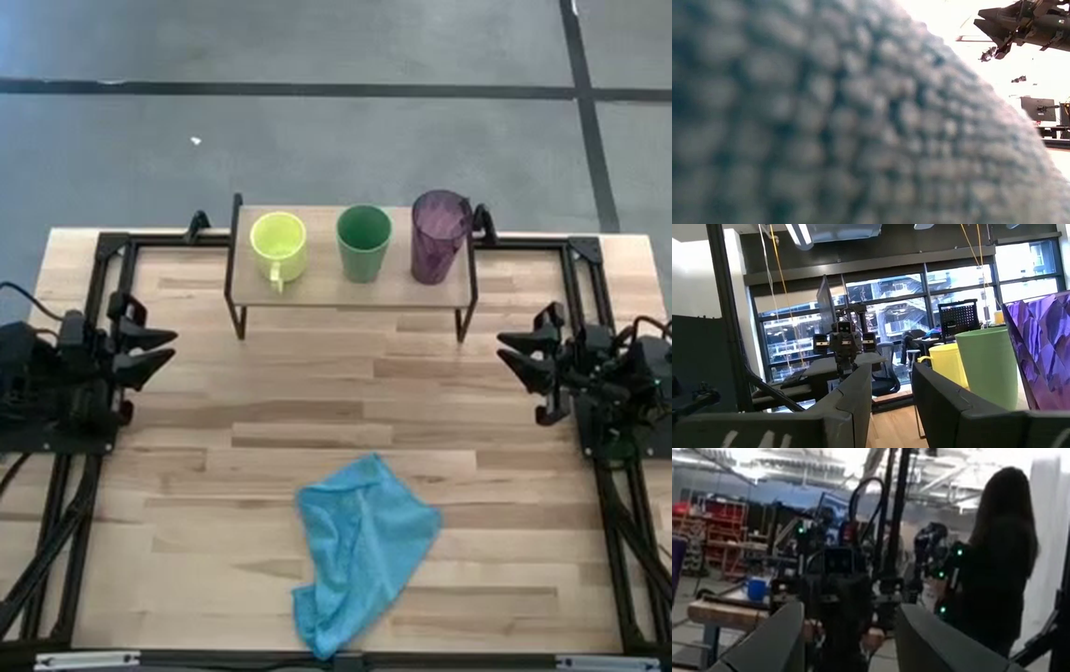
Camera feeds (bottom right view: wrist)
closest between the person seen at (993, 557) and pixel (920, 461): the person seen at (993, 557)
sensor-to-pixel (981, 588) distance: 1.94 m
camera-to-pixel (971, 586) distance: 1.95 m
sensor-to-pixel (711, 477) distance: 5.29 m
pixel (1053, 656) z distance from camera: 0.80 m
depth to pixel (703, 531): 5.11 m
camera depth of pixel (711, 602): 1.97 m
